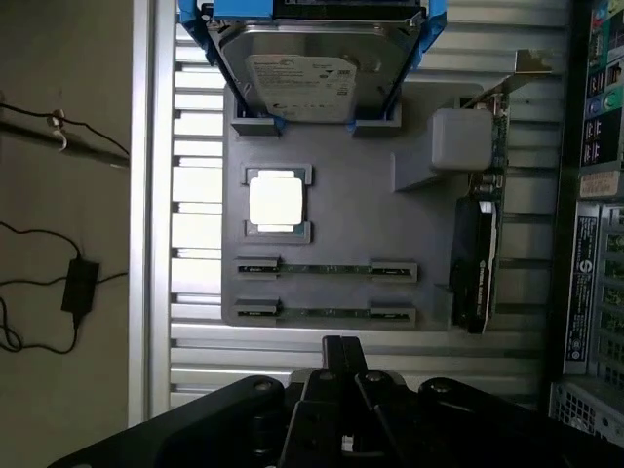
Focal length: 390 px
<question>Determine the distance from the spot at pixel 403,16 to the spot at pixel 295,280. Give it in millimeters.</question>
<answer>Approximately 211mm.</answer>
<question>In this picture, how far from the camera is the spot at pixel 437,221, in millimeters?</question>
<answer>That's 318mm.</answer>
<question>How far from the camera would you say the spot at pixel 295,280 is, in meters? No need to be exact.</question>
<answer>0.32m.</answer>
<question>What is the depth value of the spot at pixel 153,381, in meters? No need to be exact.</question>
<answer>I'd say 0.34m.</answer>
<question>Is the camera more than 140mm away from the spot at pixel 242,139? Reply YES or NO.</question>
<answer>YES</answer>
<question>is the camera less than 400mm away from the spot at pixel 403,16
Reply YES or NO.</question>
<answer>YES</answer>
